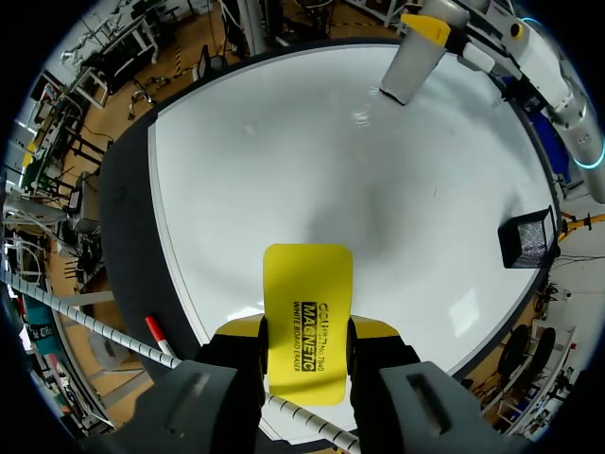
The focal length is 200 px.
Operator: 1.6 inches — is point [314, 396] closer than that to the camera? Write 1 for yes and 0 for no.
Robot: 0
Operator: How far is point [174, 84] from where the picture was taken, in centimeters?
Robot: I'd estimate 66.7 centimeters.
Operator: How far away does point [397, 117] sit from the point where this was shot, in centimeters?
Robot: 22.7 centimeters, roughly.
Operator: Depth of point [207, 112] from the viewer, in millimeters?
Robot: Looks like 229 millimeters.
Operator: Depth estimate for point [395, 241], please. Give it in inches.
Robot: The camera is 8.2 inches from point [395, 241].
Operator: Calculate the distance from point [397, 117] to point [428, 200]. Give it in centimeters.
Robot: Best guess: 12.6 centimeters.
